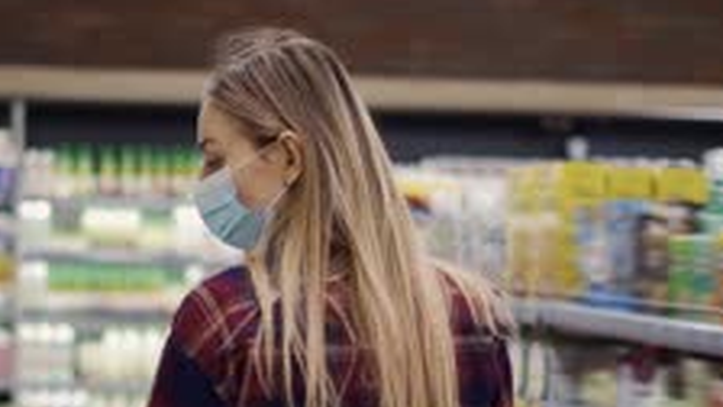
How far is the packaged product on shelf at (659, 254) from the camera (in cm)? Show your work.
Opposite edges: (679, 205), (644, 300)
Physical size ~ 23.5 cm
Apparent size = sqrt((679 - 644)**2 + (300 - 205)**2) = 101 px
Focal length ~ 2030 px
Depth = focal length * physical size / apparent size = 2030 * 23.5 / 101 = 472.3 cm
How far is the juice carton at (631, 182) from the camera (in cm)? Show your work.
Opposite edges: (608, 182), (655, 182)
Physical size ~ 12.2 cm
Apparent size = 655 - 608 = 47 px
Depth = focal length * physical size / apparent size = 2030 * 12.2 / 47 = 526.9 cm
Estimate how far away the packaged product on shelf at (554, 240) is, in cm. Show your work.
Opposite edges: (556, 162), (556, 296)
Physical size ~ 35.2 cm
Apparent size = 296 - 162 = 134 px
Depth = focal length * physical size / apparent size = 2030 * 35.2 / 134 = 533.3 cm
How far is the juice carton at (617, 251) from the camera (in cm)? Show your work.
Opposite edges: (621, 198), (611, 302)
Physical size ~ 25.0 cm
Apparent size = sqrt((621 - 611)**2 + (302 - 198)**2) = 104 px
Depth = focal length * physical size / apparent size = 2030 * 25.0 / 104 = 488.0 cm
